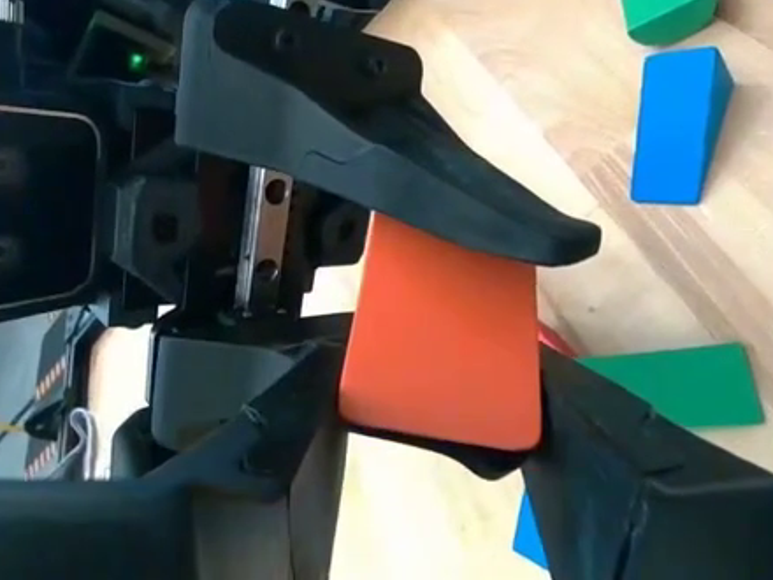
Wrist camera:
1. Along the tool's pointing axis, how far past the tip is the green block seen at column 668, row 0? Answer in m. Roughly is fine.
To be level with the green block seen at column 668, row 0, the gripper must still advance 0.19 metres.
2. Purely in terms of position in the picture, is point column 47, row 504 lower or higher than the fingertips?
Point column 47, row 504 is lower in the picture.
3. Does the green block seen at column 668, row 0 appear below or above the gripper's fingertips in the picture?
The green block seen at column 668, row 0 appears above the gripper's fingertips in the picture.
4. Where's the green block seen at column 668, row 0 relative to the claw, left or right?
Horizontally, the green block seen at column 668, row 0 is offset from the gripper to the right.
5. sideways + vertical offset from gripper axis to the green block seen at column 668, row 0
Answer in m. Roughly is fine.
The alignment correction needed for the green block seen at column 668, row 0 in the gripper's frame is 0.12 metres to the right and 0.08 metres up.
